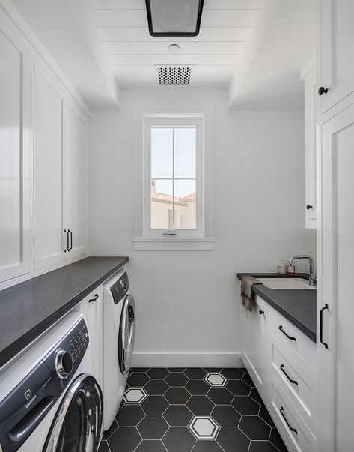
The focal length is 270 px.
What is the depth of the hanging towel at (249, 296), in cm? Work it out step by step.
Edges: (256, 278), (245, 309)
Physical span: about 24.8 cm
Span in the image = sqrt((256 - 245)^2 + (309 - 278)^2) = 33 px
Depth = focal length * physical span / span in the image = 270 * 24.8 / 33 = 202.9 cm
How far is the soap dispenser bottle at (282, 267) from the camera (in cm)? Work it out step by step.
Edges: (282, 259), (281, 273)
Physical span: about 12.2 cm
Span in the image = sqrt((282 - 281)^2 + (273 - 259)^2) = 14 px
Depth = focal length * physical span / span in the image = 270 * 12.2 / 14 = 235.3 cm
